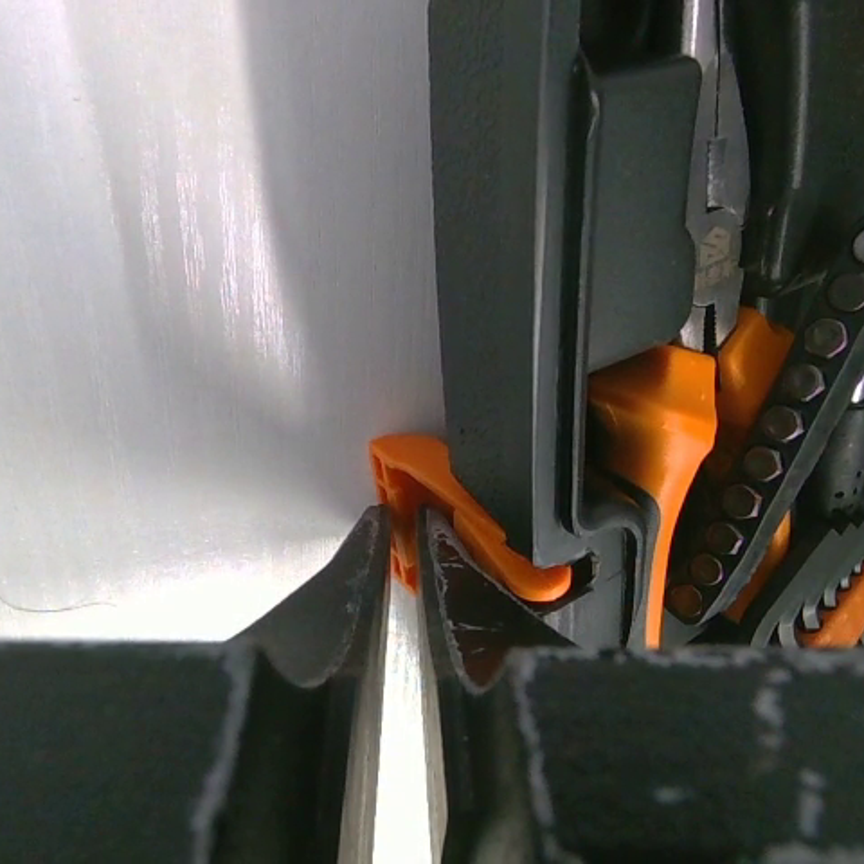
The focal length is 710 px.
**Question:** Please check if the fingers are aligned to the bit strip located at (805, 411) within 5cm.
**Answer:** no

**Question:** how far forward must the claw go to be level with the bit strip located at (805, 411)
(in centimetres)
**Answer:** approximately 0.8cm

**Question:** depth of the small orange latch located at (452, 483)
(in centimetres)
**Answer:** approximately 13.3cm

